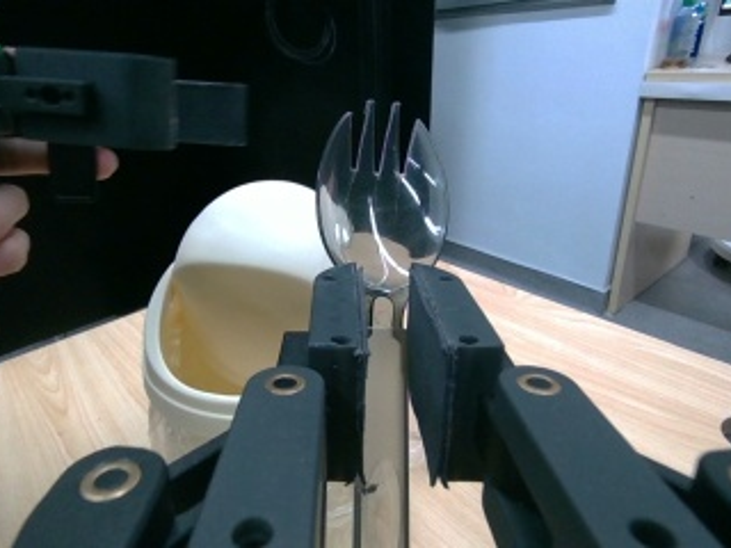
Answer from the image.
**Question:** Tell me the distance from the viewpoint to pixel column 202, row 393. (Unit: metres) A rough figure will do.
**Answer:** I'd estimate 0.23 m.

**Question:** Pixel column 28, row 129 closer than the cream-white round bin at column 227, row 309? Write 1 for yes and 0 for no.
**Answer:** 1

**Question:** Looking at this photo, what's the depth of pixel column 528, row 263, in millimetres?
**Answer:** The camera is 1816 mm from pixel column 528, row 263.

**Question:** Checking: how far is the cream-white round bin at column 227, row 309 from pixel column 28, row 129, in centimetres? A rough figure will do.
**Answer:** Around 14 cm, point to point.

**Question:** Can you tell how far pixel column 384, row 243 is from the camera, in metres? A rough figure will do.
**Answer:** 0.11 m, roughly.

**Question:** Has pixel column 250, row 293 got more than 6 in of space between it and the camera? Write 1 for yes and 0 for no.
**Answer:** 1

